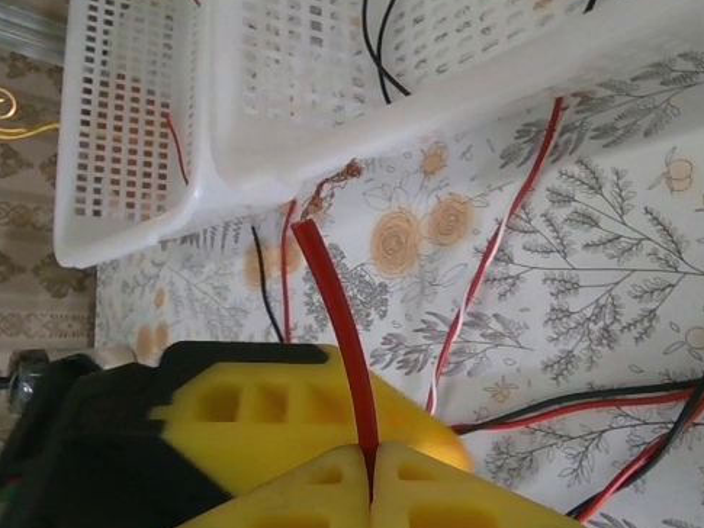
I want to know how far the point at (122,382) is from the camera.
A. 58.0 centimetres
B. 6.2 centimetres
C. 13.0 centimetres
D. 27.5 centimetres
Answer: C
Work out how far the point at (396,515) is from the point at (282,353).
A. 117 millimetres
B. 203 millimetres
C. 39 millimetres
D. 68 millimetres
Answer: D
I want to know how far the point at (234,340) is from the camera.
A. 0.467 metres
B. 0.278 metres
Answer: A
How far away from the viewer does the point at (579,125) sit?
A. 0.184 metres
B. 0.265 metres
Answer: B
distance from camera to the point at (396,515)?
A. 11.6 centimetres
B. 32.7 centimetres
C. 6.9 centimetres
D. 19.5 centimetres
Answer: C
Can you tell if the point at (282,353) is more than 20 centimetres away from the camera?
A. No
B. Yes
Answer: A
